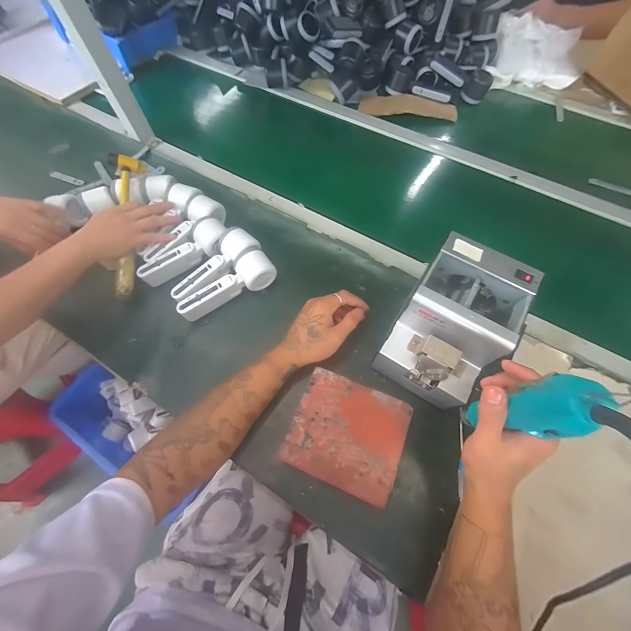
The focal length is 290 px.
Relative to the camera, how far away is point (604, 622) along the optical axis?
0.330 meters

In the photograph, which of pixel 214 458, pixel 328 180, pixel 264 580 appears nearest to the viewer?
pixel 214 458

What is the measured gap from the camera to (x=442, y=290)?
0.450 metres

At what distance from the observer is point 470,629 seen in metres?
0.280

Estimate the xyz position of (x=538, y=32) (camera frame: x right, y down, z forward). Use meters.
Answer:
(0.612, -0.775, 0.789)

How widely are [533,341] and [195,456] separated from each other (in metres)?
0.530

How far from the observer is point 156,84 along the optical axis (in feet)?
2.856

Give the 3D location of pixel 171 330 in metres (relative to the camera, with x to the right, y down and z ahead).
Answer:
(-0.235, 0.025, 0.471)

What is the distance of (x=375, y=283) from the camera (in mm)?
515

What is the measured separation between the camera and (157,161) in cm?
63.1

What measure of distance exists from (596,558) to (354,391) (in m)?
0.347

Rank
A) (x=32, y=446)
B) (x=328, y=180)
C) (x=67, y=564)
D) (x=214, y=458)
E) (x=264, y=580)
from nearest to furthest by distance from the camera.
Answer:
(x=67, y=564) < (x=214, y=458) < (x=264, y=580) < (x=328, y=180) < (x=32, y=446)

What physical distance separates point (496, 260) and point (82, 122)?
37.15 inches

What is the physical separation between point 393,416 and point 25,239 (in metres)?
0.643

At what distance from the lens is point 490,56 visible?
785mm

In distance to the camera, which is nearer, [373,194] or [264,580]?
[264,580]

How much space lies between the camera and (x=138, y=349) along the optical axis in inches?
18.28

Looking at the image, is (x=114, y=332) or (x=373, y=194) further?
(x=373, y=194)

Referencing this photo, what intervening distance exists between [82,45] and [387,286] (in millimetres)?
698

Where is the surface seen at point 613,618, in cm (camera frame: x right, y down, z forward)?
(34.1, 34.7, 33.0)

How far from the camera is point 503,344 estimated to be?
321 mm

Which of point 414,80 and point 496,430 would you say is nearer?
point 496,430

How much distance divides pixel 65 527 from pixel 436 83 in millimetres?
1123
